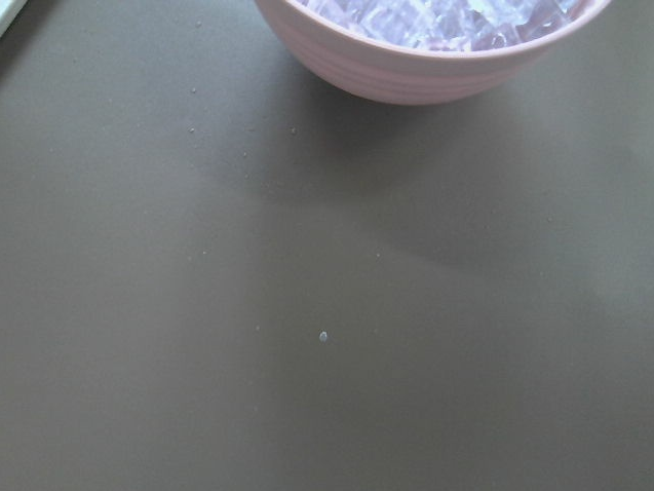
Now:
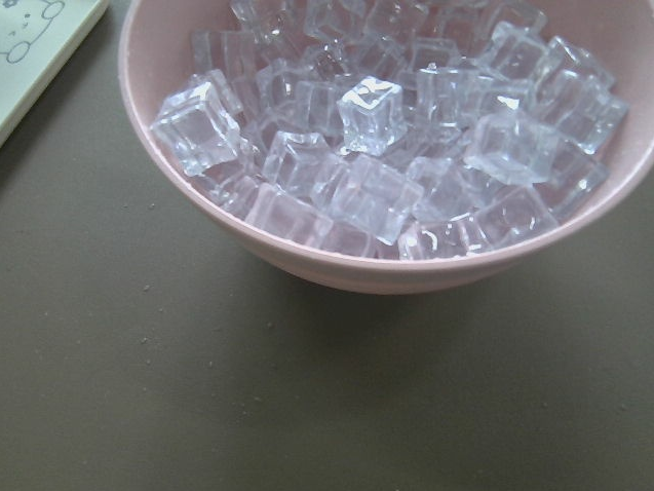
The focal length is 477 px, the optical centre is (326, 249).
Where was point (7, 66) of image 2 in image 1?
out of view
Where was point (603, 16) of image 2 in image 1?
out of view
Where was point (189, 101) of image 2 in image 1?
out of view
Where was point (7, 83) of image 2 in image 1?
out of view
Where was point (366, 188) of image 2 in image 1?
out of view
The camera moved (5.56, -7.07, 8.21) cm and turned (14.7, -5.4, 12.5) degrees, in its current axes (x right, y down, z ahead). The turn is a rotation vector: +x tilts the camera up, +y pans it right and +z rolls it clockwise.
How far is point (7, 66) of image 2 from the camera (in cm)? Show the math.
Same point in image 1: out of view, so can't triangulate
Depth ≈ 30.0 cm
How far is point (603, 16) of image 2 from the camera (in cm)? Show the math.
Same point in image 1: out of view, so can't triangulate
Depth ≈ 20.7 cm
